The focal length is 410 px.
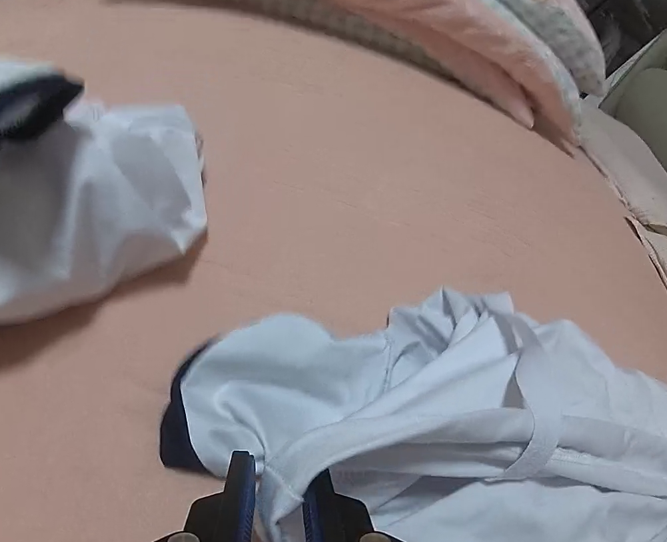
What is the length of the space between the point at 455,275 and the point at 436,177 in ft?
0.42

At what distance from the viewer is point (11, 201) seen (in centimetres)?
12.8

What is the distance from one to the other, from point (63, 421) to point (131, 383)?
35 mm

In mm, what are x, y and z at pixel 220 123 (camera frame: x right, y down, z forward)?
(-90, -128, 325)

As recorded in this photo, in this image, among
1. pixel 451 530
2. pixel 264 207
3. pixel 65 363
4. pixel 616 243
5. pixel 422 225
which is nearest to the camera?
pixel 451 530

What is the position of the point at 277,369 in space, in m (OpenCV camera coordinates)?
(-0.021, 0.036, 0.148)

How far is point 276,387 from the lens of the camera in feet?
0.48

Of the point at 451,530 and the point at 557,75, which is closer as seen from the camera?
the point at 451,530

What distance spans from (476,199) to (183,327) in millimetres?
299

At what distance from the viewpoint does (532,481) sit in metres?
0.14

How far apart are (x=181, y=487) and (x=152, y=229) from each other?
0.12 m

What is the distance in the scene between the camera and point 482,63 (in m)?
0.61

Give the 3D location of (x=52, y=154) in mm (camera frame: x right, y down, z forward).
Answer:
(-117, -58, 144)

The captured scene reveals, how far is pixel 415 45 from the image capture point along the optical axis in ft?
2.08

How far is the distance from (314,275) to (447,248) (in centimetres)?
11.9

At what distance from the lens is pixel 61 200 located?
5.71 inches

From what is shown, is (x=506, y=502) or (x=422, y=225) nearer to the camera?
(x=506, y=502)

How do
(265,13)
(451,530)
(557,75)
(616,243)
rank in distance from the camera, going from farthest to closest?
(265,13) > (557,75) > (616,243) > (451,530)

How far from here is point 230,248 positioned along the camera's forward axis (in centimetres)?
23.1

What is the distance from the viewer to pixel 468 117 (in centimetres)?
55.0

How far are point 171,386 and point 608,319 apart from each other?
0.39 m

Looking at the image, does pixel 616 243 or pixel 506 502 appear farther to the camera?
pixel 616 243

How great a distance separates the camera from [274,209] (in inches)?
10.48
